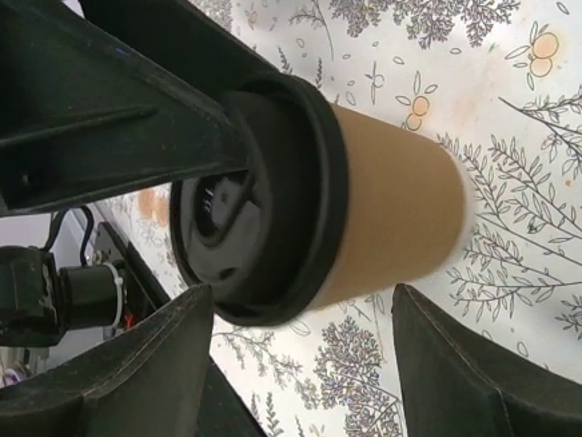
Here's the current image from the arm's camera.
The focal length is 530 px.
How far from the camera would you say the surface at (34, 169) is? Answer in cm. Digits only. 16.9
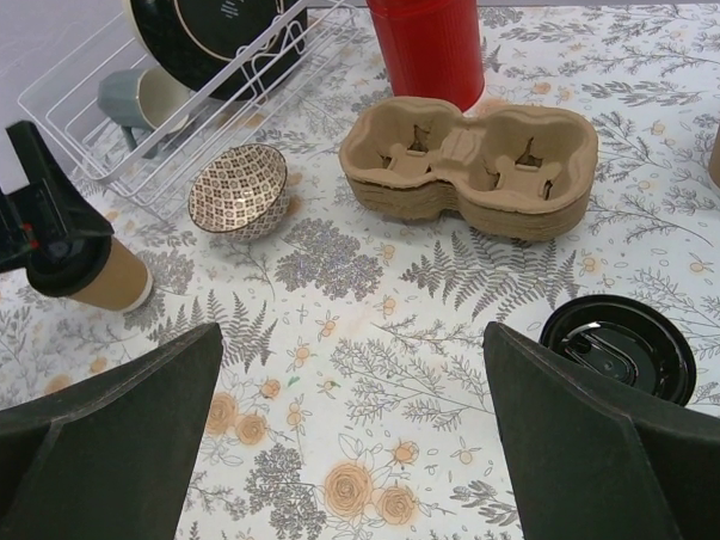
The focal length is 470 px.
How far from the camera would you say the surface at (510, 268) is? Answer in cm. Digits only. 42.3
